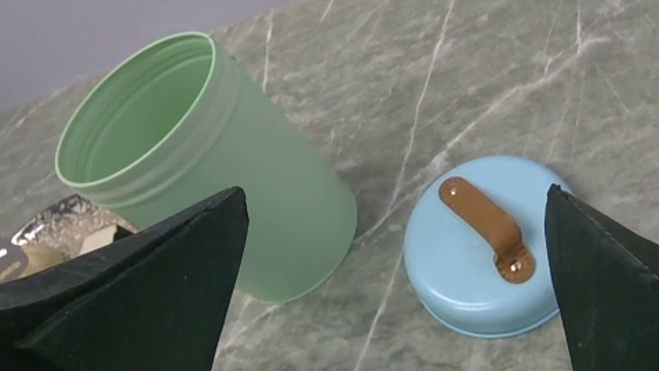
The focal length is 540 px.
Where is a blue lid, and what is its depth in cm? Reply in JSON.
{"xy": [454, 276], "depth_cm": 29.9}
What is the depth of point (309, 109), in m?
0.479
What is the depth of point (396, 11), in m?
0.514
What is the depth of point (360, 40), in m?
0.509
